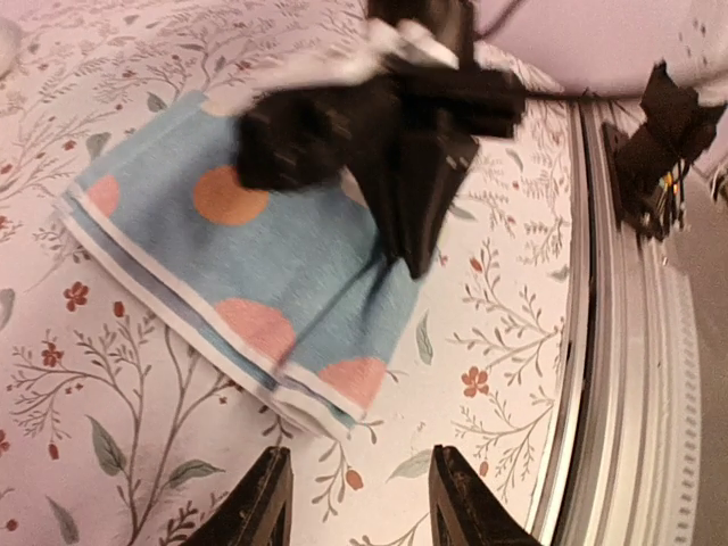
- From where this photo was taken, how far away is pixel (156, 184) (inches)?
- roughly 8.0 inches
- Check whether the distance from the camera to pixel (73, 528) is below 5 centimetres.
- no
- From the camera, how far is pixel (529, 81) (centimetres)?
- roughly 43.6 centimetres
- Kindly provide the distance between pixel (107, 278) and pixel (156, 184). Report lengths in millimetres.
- roughly 61 millimetres
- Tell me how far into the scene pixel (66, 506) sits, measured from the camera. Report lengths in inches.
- roughly 4.7 inches
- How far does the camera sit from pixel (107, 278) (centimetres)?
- roughly 18.3 centimetres
